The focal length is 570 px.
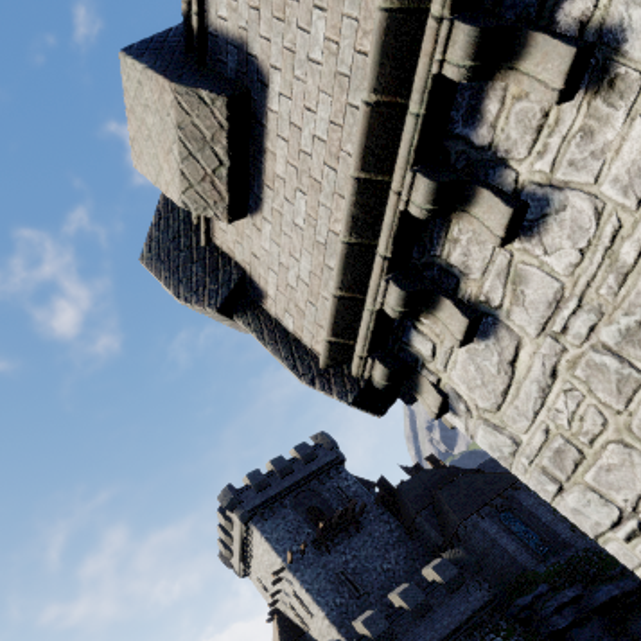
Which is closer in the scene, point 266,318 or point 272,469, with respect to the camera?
point 266,318

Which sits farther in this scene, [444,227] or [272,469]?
[272,469]

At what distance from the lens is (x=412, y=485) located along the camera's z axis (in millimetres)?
46715

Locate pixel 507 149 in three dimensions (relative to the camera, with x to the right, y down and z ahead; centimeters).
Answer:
(125, -115, 444)

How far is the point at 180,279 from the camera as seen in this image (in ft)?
24.7

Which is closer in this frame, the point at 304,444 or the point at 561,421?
the point at 561,421

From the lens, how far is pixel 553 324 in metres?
4.62

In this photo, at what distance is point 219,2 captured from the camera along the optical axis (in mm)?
5640

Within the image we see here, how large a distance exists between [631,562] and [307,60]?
4.90 meters

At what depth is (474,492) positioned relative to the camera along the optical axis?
42399mm

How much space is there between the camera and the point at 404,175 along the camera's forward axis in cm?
479

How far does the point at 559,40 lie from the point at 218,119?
121 inches

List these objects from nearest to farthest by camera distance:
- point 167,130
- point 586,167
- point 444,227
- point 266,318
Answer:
1. point 586,167
2. point 444,227
3. point 167,130
4. point 266,318

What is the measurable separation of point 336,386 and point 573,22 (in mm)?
3671

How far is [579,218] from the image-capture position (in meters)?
4.22

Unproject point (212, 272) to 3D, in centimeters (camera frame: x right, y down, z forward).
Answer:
(-140, -59, 729)

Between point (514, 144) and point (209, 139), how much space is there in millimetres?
2964

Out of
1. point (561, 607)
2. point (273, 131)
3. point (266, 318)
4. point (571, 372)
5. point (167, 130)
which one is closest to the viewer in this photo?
point (571, 372)

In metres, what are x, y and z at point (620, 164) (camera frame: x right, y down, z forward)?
(1.75, -0.90, 3.93)

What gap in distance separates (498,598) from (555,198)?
3763cm

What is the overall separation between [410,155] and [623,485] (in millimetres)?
2966

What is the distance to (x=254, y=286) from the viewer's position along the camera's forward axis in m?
7.05

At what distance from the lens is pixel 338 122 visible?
5025 mm
